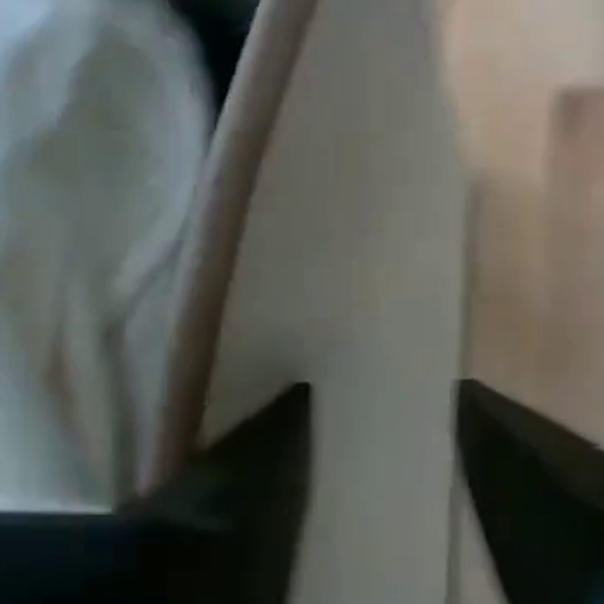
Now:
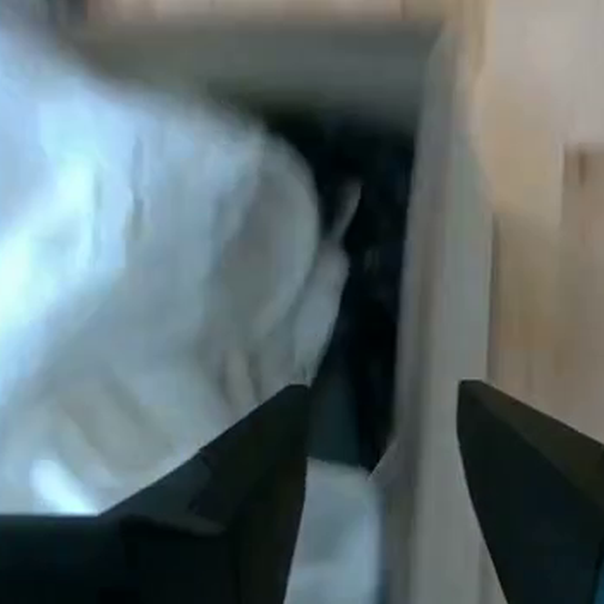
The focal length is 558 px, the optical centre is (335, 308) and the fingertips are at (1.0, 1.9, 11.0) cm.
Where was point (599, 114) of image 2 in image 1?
[592, 55]
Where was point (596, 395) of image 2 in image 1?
[589, 386]
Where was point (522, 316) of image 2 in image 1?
[502, 301]
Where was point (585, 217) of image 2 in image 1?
[578, 171]
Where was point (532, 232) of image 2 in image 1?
[515, 195]
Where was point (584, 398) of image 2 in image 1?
[575, 391]
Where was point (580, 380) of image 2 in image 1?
[572, 370]
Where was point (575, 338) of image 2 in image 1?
[565, 319]
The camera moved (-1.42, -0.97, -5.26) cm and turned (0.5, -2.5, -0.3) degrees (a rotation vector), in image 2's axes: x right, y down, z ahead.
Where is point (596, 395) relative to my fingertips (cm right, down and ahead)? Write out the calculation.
Same point in image 1: (589, 386)
Lens distortion: small
Without the rotation = (589, 386) rotated by (-0.5, 2.5, 0.3) degrees = (619, 394)
Shift in x = 619 - 596 = 23 px
Pixels from centre = 619 - 335 = 284 px
Depth = (focal length * move right - pixels from centre * move ahead) / shift = (558 * (-1.42) - 284 * (-5.26)) / 23 = (-792.36 - (-1493.84)) / 23 = 701.48 / 23 = 30.5 cm
Right of the camera = (x - centre x) * depth / focal length = (596 - 335) * 30.5 / 558 = 14.3 cm
Down from the camera = (y - centre y) * depth / focal length = (395 - 308) * 30.5 / 558 = 4.8 cm
From the fingertips = (right, down, depth) - fingertips = (14.3, 4.8, 30.5) - (1.0, 1.9, 11.0) = (13.3, 2.9, 19.5) cm
Would closing now pinch that exact spot? no
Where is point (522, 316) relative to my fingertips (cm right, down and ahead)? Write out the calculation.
Same point in image 1: (502, 301)
Lens distortion: small
Without the rotation = (502, 301) rotated by (-0.5, 2.5, 0.3) degrees = (529, 307)
Shift in y = 307 - 316 = -9 px, too small to triangulate
Depth: about 31.2 cm
Right of the camera = (x - centre x) * depth / focal length = (522 - 335) * 31.2 / 558 = 10.5 cm
Down from the camera = (y - centre y) * depth / focal length = (316 - 308) * 31.2 / 558 = 0.4 cm
From the fingertips = (right, down, depth) - fingertips = (10.5, 0.4, 31.2) - (1.0, 1.9, 11.0) = (9.5, -1.5, 20.2) cm
Would closing now pinch that exact spot? no
